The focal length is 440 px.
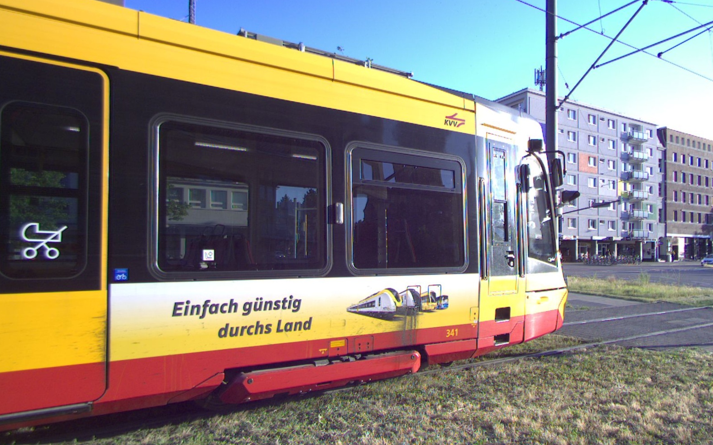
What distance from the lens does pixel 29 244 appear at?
3133 millimetres

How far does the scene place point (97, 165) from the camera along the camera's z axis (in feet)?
11.0

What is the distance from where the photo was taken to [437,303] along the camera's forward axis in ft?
15.6

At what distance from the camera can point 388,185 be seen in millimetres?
4661

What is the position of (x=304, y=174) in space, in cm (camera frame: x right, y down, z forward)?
(-47, -42, 406)

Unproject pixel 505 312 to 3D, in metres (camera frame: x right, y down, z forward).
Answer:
(1.85, 1.07, 5.37)

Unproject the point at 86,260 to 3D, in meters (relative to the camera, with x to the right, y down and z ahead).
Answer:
(-1.93, 0.27, 3.26)

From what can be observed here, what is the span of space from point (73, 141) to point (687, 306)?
13.2 m

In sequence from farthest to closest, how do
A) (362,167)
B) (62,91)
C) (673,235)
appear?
(673,235), (362,167), (62,91)

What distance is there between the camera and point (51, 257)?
3.19 meters

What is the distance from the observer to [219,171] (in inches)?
239

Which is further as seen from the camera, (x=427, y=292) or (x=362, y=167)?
(x=362, y=167)

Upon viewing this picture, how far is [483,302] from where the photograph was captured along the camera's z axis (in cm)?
515

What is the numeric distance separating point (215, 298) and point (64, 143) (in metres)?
1.50

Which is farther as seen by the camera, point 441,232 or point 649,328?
point 649,328

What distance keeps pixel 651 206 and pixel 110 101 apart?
262ft

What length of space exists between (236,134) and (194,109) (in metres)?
0.39

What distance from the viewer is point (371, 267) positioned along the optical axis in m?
4.43

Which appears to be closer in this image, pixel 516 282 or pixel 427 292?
pixel 427 292

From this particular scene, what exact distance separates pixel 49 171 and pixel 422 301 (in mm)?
3376

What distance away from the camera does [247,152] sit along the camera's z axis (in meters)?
6.05

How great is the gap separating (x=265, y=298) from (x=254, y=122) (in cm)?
147

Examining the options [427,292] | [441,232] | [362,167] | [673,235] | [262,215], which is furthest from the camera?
[673,235]
